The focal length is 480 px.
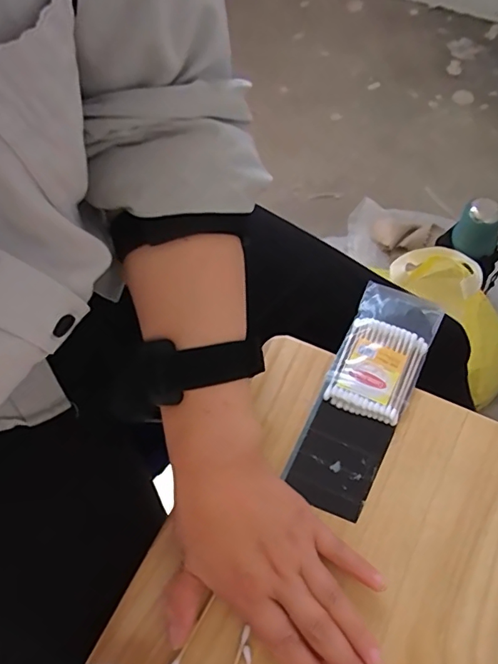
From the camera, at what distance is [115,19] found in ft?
0.732

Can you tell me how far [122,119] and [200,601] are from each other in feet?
0.864

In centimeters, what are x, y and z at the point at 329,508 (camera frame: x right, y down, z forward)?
(5.6, 12.2, 31.4)

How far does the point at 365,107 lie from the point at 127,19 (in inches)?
50.06

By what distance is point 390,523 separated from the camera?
30.4 cm

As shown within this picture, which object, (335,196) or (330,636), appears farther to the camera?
(335,196)

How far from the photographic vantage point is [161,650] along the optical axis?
285 mm

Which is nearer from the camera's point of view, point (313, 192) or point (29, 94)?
point (29, 94)

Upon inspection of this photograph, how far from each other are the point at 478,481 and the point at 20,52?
0.325 metres

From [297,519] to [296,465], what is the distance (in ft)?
0.176

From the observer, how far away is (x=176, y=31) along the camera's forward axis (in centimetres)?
23.8

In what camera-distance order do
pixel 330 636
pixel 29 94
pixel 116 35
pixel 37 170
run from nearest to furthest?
pixel 29 94 → pixel 37 170 → pixel 116 35 → pixel 330 636

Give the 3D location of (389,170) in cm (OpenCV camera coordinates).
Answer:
(34.9, -38.3, 121.2)

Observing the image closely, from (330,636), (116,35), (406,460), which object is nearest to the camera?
(116,35)

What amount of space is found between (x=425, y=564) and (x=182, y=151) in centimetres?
28.3

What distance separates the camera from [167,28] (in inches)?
9.27

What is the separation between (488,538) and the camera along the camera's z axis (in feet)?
0.954

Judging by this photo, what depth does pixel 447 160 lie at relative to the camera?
4.173 feet

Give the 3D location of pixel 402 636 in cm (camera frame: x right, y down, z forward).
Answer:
(9.6, 19.1, 27.1)

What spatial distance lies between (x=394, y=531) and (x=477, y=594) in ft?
0.212

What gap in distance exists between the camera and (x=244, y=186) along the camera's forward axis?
0.901ft

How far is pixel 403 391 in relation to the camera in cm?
34.4

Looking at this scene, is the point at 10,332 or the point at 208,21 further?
the point at 208,21
